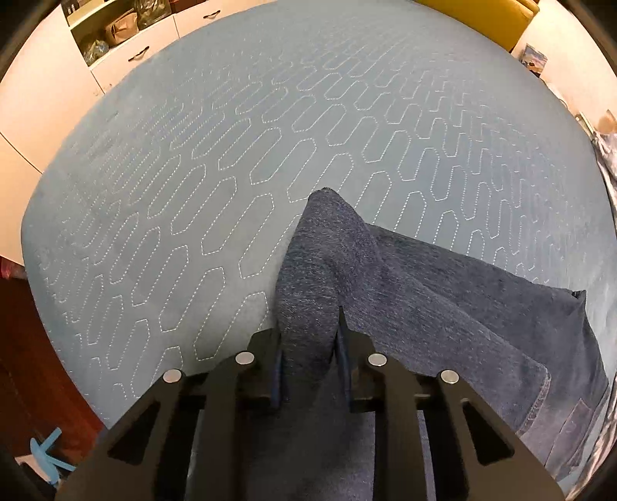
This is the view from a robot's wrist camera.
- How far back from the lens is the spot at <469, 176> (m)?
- about 0.190 m
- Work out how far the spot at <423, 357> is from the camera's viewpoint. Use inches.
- about 5.4 in
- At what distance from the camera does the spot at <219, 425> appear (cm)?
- about 4.7 cm
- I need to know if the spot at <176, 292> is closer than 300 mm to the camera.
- yep
